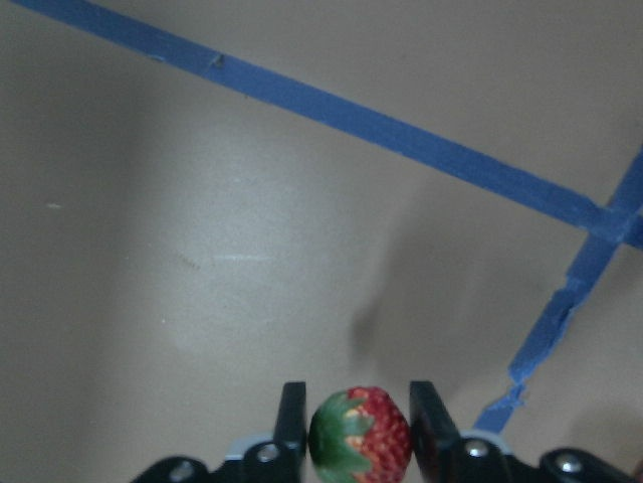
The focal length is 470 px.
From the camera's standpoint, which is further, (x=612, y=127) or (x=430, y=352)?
(x=430, y=352)

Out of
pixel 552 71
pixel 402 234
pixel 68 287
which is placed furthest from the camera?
pixel 68 287

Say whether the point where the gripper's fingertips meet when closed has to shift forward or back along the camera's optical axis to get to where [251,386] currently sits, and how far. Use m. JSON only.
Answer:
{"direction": "forward", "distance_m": 0.027}

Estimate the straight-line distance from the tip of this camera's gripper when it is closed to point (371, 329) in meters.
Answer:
0.029

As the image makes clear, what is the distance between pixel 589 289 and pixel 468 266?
0.126ft

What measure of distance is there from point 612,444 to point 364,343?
9.4cm

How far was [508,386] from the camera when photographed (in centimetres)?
16.6

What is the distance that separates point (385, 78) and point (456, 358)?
99 millimetres

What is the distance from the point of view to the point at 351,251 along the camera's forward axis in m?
0.164

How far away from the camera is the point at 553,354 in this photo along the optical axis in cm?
15.9

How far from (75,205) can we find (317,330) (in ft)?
0.348

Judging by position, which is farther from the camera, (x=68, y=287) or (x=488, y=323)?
(x=68, y=287)

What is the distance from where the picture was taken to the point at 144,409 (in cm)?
20.3

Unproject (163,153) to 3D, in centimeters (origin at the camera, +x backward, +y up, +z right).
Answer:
(-16.8, 3.2, -5.8)

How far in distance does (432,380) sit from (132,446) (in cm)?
13.8

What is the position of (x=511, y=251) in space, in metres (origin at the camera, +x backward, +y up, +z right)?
(-0.153, -0.003, 0.062)

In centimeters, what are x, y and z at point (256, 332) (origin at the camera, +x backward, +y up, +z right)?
(-18.0, -3.4, -2.6)

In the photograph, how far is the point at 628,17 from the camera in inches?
5.08

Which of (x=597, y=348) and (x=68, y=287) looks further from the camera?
(x=68, y=287)

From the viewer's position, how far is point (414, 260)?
0.525ft

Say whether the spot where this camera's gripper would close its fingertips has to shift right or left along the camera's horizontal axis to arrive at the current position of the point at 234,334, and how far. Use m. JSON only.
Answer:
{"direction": "left", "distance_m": 0.047}

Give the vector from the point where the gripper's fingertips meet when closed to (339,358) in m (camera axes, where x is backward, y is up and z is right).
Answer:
(-0.016, 0.014, -0.006)

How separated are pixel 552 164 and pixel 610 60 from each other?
0.032 meters

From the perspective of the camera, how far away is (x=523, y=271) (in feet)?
0.504

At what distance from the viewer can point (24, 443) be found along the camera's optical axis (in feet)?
0.735

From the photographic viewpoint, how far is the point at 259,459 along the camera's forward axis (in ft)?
0.361

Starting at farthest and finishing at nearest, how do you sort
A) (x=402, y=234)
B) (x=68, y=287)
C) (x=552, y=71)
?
(x=68, y=287) → (x=402, y=234) → (x=552, y=71)
